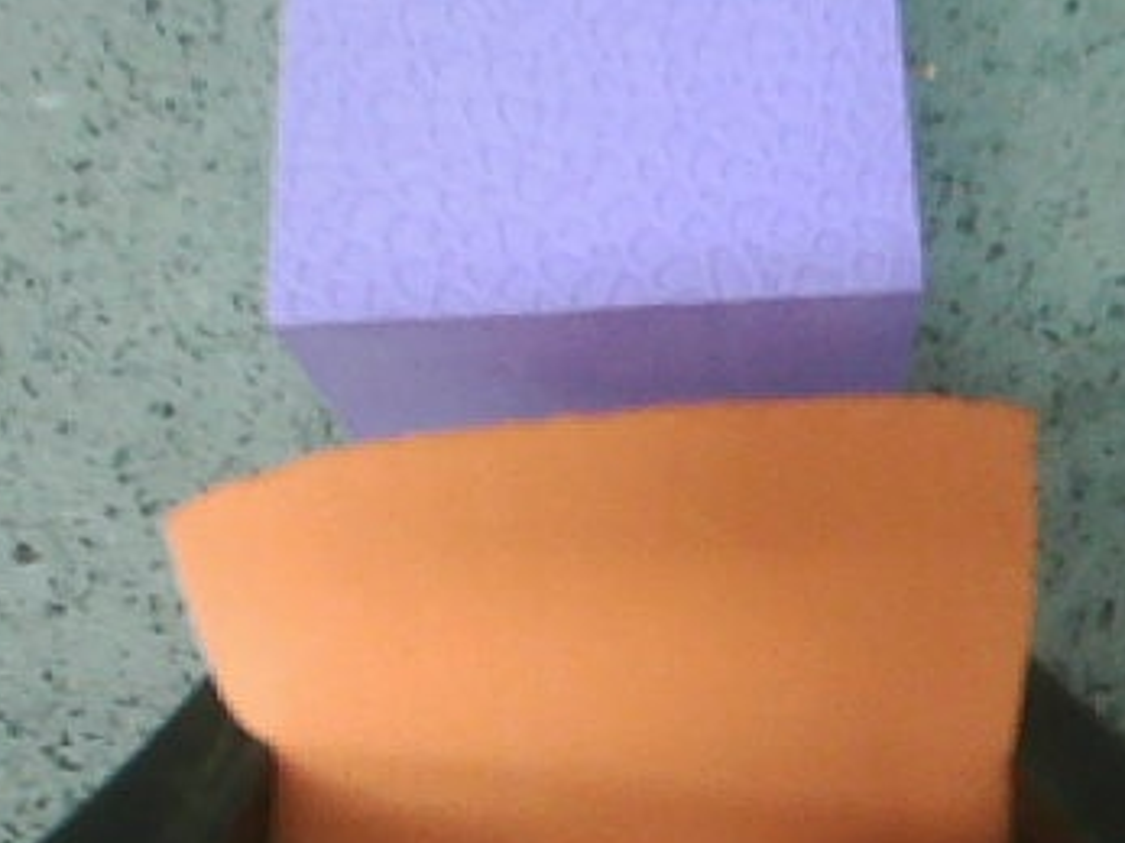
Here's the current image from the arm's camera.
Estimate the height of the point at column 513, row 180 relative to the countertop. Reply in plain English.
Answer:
The point at column 513, row 180 is 5.9 centimeters above the countertop.
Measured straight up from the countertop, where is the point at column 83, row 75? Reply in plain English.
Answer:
The point at column 83, row 75 is 0.0 centimeters above the countertop.
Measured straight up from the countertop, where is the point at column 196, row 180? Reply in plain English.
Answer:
Relative to the countertop, the height of the point at column 196, row 180 is 0.0 centimeters.
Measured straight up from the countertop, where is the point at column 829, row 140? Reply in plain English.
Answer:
Measured up from the countertop, the point at column 829, row 140 is at 6.0 centimeters.
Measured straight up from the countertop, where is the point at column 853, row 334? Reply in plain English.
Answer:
Measured up from the countertop, the point at column 853, row 334 is at 5.1 centimeters.
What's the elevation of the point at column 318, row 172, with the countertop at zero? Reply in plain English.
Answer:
Measured up from the countertop, the point at column 318, row 172 is at 5.9 centimeters.
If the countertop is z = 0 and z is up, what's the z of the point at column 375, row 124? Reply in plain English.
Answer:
Relative to the countertop, the height of the point at column 375, row 124 is 5.9 centimeters.
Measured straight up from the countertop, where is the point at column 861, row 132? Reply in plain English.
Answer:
Relative to the countertop, the height of the point at column 861, row 132 is 6.0 centimeters.
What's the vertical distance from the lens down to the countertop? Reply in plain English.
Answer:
The camera is 18.8 centimeters above the countertop.
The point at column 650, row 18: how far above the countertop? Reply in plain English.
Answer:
The point at column 650, row 18 is 5.9 centimeters above the countertop.
